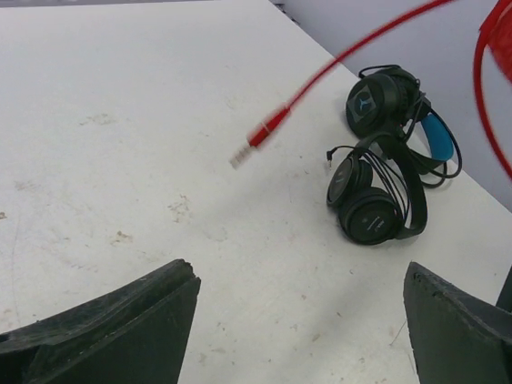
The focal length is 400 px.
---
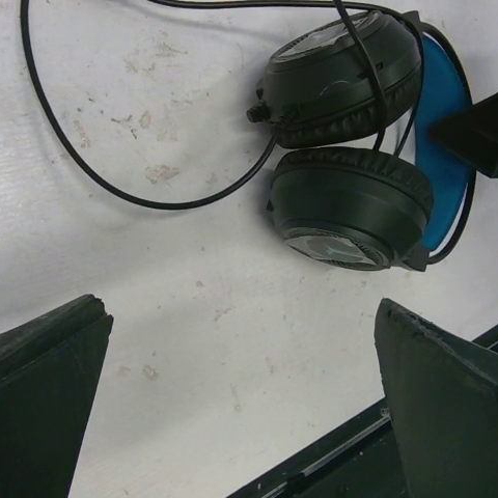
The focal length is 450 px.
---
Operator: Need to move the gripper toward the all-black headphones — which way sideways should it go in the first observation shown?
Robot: right
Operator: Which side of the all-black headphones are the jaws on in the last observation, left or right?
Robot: left
